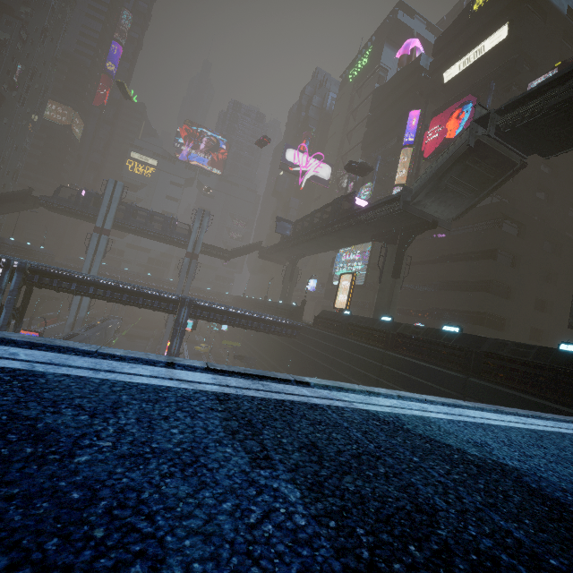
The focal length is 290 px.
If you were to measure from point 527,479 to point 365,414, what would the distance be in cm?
145

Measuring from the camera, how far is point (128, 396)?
7.43 feet

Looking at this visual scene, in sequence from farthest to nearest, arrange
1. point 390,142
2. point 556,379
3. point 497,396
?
point 390,142
point 497,396
point 556,379

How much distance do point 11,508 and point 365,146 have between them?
59.1m

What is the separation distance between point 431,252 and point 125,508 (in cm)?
3520

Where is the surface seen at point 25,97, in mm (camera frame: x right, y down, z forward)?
(-56023, -40648, 61500)

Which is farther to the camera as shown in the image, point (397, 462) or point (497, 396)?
point (497, 396)

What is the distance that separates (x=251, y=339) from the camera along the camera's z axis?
166ft

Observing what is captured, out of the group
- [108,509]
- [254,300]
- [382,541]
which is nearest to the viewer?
[108,509]

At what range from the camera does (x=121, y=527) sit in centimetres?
108

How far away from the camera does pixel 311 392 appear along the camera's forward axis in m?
3.66

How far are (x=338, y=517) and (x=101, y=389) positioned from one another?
196 centimetres

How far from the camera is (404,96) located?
45.2 meters

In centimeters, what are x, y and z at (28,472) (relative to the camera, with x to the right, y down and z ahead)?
(-113, 81, 125)

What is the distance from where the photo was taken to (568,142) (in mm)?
16547

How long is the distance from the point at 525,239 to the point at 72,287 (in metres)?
41.3

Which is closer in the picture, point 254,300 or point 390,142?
point 390,142

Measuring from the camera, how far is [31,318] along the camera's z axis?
156 ft

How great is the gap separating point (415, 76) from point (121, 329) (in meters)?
78.9

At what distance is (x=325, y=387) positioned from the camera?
422 cm

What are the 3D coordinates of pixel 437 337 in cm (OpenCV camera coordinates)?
(885, 302, 1681)

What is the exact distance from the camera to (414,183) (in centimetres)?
2258
